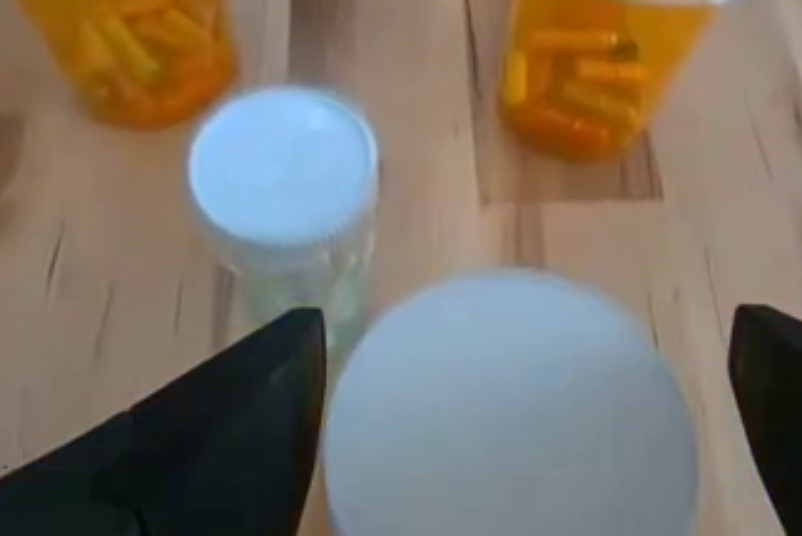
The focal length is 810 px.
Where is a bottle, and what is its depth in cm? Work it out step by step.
Location: (282, 165)
Edge pixels: (207, 229), (372, 229)
Apparent size = 372 - 207 = 165 px
True size ≈ 2.2 cm
Distance from the camera = focal length * true size / apparent size = 810 * 2.2 / 165 = 10.8 cm
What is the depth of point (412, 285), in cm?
17.5
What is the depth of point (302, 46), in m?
0.20
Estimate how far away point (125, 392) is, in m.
0.16
